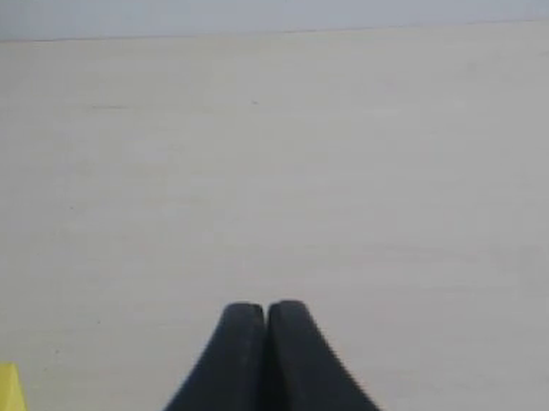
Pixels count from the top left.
<question>Tell me the distance from the camera to the spot at (460, 219). (in inches) A rough figure will do.</question>
<answer>17 in</answer>
<question>is the spot at (177, 304) closer than 6 in to the camera
Return a boolean.</question>
<answer>False</answer>
<question>Could you check if the spot at (426, 70) is closer to the camera than 10 in? Return a boolean.</question>
<answer>False</answer>
<question>How much distance separates the camera from the spot at (426, 163)? (in inches) A rough figure will do.</question>
<answer>19 in</answer>
